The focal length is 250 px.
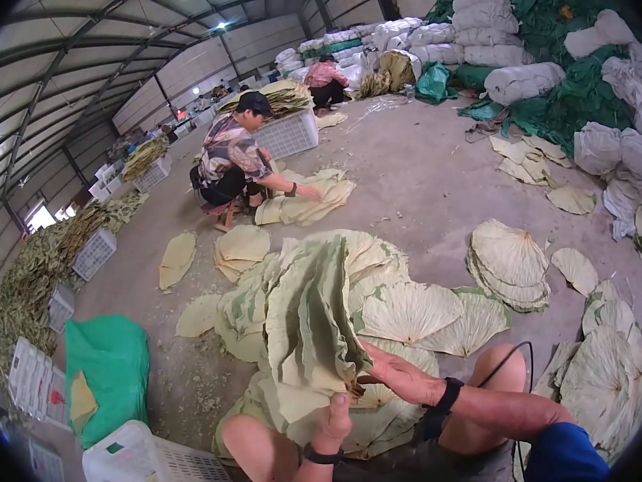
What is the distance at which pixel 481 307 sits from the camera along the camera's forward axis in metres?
0.732

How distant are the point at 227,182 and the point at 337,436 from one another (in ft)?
4.810

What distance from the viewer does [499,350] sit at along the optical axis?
310 mm

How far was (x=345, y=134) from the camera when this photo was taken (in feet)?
6.744

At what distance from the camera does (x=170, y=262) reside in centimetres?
161.5

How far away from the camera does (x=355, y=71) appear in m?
3.175

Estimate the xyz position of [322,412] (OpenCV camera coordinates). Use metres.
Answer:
(0.003, 0.251, 0.297)

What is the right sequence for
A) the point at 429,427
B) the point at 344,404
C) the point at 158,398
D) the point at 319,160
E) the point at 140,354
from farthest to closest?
the point at 319,160 > the point at 140,354 > the point at 158,398 > the point at 429,427 > the point at 344,404

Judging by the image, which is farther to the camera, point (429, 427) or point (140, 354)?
point (140, 354)

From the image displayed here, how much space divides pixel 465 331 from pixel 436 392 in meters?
0.580

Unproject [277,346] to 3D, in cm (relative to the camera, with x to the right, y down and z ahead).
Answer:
(-4.1, 10.1, 21.7)

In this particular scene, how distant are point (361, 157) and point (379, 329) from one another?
49.27 inches

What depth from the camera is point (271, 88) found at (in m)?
1.623

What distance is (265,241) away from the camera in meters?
1.423

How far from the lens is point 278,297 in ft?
0.808

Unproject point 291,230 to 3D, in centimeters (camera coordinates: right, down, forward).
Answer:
(-17.3, -6.0, 143.8)

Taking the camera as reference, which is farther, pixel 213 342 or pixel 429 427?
pixel 213 342

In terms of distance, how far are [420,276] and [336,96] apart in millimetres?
2450

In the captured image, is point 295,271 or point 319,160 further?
point 319,160

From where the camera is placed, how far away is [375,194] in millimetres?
1367

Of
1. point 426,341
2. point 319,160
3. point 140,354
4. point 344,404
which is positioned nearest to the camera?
point 344,404

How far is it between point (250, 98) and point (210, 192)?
0.593 metres

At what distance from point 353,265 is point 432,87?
2.175 meters
